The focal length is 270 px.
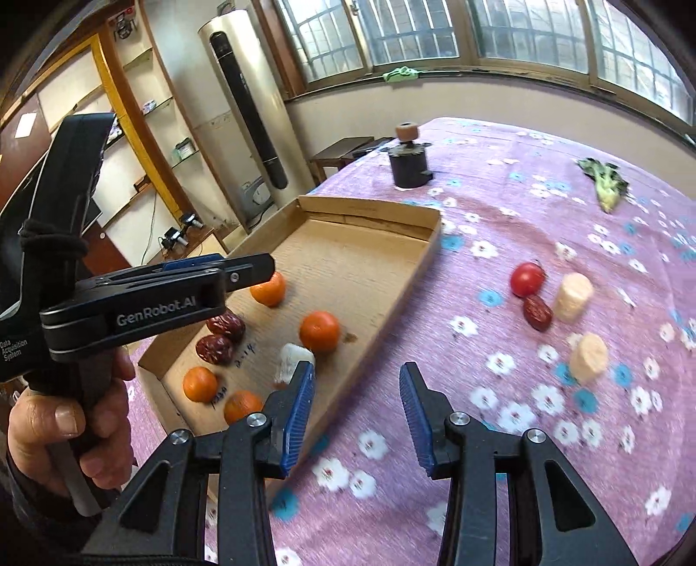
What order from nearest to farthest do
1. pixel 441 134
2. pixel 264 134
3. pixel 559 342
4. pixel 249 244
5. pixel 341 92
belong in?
pixel 559 342
pixel 249 244
pixel 441 134
pixel 341 92
pixel 264 134

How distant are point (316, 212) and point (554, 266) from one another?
295mm

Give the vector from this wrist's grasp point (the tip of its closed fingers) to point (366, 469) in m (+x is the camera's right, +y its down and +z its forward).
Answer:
(0.006, 0.075, 0.022)

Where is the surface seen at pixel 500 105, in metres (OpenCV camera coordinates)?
(0.665, -0.893, 0.850)

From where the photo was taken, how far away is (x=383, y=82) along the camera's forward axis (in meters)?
1.124

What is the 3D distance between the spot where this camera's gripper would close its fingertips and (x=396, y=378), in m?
0.071

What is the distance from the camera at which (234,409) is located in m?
0.170

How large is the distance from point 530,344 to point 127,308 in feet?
0.793

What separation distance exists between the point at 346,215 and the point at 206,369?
0.236 metres

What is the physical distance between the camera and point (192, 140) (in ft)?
4.471

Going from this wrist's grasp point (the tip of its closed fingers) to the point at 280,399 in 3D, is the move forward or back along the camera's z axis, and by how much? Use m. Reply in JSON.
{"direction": "back", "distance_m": 0.039}

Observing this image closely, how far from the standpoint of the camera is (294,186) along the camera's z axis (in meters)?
1.855

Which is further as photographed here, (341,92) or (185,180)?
(185,180)

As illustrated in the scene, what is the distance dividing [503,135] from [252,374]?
2.088 feet

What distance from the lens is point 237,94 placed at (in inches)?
49.51

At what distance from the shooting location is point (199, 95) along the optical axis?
4.246 ft

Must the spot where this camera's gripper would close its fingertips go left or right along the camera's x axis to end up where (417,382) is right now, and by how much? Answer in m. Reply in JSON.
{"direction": "right", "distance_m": 0.024}

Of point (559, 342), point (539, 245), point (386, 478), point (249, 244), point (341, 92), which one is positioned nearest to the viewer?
point (386, 478)

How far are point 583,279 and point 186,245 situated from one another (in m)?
1.879

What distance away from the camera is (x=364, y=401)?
7.25 inches

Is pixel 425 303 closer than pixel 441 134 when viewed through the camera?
Yes

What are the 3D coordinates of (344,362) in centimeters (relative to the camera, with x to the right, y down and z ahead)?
(-0.8, 5.0, 20.7)

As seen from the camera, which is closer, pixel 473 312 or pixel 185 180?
pixel 473 312

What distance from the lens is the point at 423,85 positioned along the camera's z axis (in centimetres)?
101.2

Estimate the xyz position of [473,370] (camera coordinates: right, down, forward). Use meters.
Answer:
(0.085, 0.051, 0.176)

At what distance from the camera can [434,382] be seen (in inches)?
7.04

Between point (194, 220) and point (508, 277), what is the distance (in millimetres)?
1919
